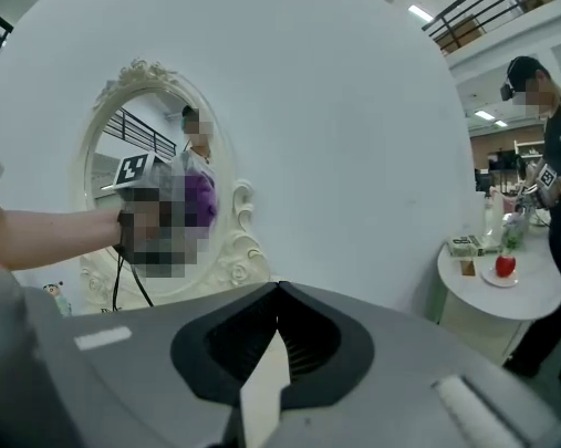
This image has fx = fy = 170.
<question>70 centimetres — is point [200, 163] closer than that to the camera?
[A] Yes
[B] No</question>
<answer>[A] Yes</answer>
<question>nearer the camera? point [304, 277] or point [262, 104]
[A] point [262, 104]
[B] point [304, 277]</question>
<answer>[A] point [262, 104]</answer>
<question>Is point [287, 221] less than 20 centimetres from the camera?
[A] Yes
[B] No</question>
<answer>[B] No</answer>
